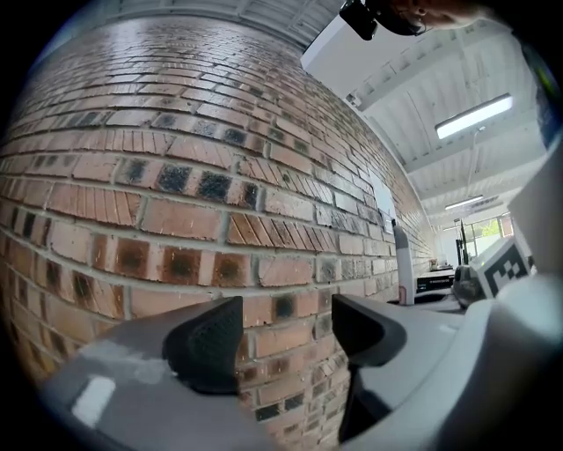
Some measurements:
Between pixel 255,339 and pixel 263,112, the one more in the foreground is pixel 255,339.
Of pixel 171,259 and pixel 274,166, the shallower in depth is pixel 171,259.
Between pixel 186,173 and pixel 343,160, the one closer to the camera is pixel 186,173.
